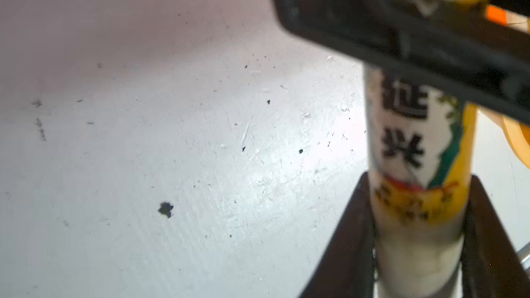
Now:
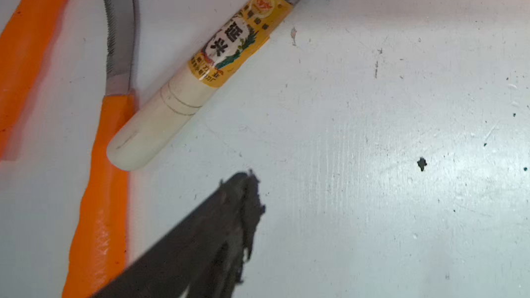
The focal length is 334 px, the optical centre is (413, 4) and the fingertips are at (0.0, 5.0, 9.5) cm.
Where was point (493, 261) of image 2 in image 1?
[296, 257]
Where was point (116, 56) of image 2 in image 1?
out of view
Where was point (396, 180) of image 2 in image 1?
[137, 245]
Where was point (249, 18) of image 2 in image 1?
out of view
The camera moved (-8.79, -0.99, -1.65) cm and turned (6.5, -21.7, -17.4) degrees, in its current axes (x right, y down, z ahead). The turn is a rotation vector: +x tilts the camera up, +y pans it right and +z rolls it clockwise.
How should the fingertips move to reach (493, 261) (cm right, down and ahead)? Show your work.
Same point in image 1: (296, 257)
Lens distortion: small
Corrected for the turn = (296, 257) rotated by (-6.5, 21.7, 17.4) degrees = (347, 263)
Shift in x = 347 - 493 = -146 px
Pixels from centre = 347 - 413 = -66 px
Depth = (focal length × move right - pixels from centre × move ahead) / shift = (334 × (-8.79) - (-66) × (-1.65)) / (-146) = (-2935.86 - 108.9) / (-146) = -3044.76 / (-146) = 20.9 cm
Right of the camera ≈ 5.0 cm
Down from the camera ≈ 15.1 cm
Offset = (right, down, depth) - fingertips = (5.0, 15.1, 20.9) - (0.0, 5.0, 9.5) = (5.0, 10.1, 11.4) cm
Is that point where the fingertips would close? no
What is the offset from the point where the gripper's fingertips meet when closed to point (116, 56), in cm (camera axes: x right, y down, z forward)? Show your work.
Same point in image 1: out of view, so can't triangulate
Depth by eye ≈ 20.4 cm
Right of the camera ≈ -18.2 cm
Down from the camera ≈ 3.0 cm
Offset = (right, down, depth) - fingertips = (-18.2, 3.0, 20.4) - (0.0, 5.0, 9.5) = (-18.2, -2.0, 10.9) cm
Is that point where the fingertips would close? no
